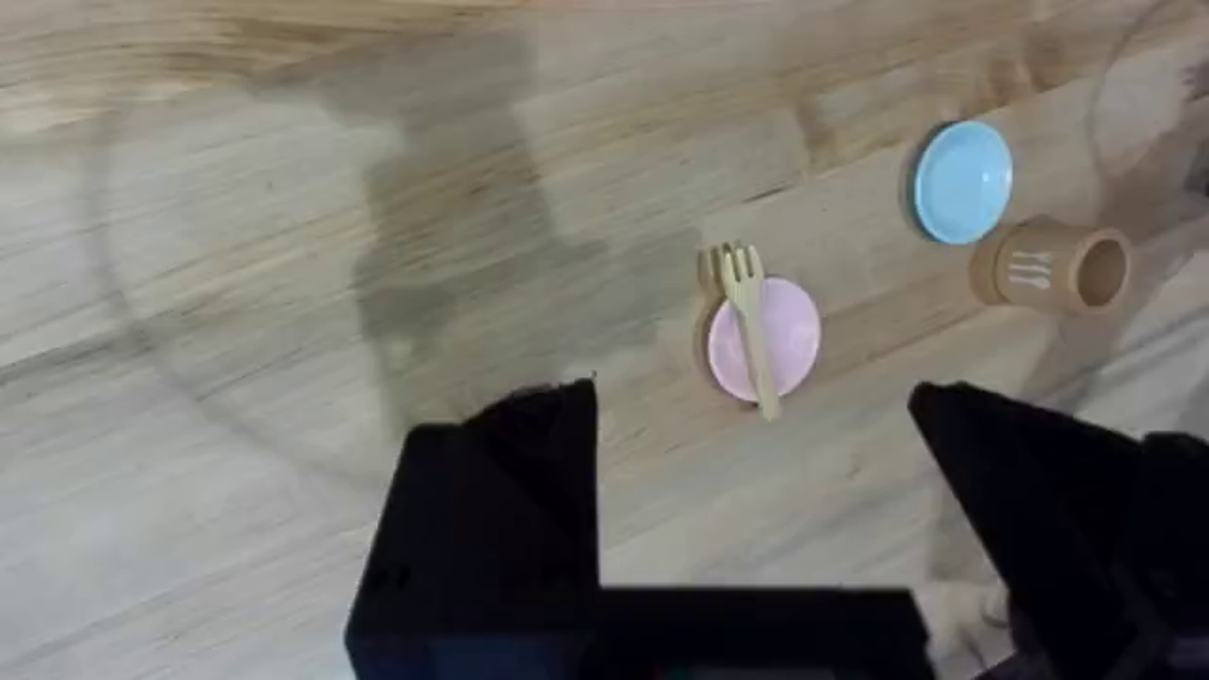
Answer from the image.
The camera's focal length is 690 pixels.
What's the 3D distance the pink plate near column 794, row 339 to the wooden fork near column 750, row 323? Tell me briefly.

About 3.6 cm.

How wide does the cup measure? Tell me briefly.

Best guess: 6.4 cm.

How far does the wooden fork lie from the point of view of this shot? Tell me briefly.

It's 42.9 cm away.

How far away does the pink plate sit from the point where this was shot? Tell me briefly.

The depth is 44.4 cm.

